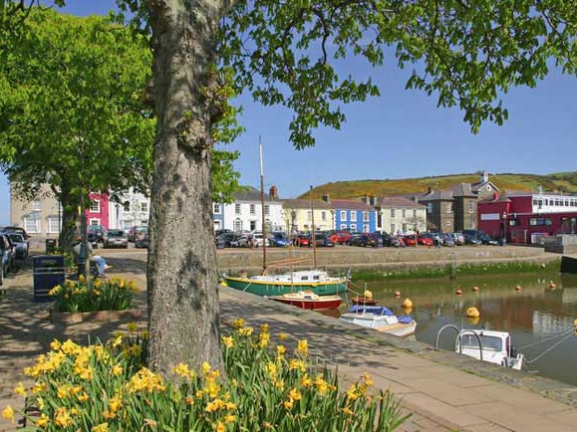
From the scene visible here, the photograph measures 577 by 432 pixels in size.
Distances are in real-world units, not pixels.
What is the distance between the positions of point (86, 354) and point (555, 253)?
59.0m

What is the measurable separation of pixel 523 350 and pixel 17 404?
63.8 ft

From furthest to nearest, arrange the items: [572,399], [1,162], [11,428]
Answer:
[1,162]
[572,399]
[11,428]

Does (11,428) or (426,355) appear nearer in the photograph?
(11,428)

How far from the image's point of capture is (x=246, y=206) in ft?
236

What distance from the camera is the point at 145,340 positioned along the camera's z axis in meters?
5.67

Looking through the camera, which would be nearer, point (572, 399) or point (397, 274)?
point (572, 399)

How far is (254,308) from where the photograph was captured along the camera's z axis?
13196 mm

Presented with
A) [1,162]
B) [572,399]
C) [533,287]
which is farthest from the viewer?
[533,287]

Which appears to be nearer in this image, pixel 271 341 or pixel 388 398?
pixel 388 398

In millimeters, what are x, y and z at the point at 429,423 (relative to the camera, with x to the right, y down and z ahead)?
(1299, 1922, 4827)

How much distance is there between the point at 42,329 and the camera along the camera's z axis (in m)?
9.45

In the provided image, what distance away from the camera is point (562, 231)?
64.2m

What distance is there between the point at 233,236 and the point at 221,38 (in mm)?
41936

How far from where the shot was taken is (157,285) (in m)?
4.72

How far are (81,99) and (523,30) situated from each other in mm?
8525

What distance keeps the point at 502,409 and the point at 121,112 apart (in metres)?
15.7

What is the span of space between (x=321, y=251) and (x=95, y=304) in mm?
36691

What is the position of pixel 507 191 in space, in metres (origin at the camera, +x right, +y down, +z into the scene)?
(33.52, -3.73, 79.78)

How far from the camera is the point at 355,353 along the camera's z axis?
25.8ft

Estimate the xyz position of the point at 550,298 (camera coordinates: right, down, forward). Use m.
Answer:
(18.40, 5.78, 36.64)

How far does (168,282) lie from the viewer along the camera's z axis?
4688 mm

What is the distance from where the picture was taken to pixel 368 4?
9569mm
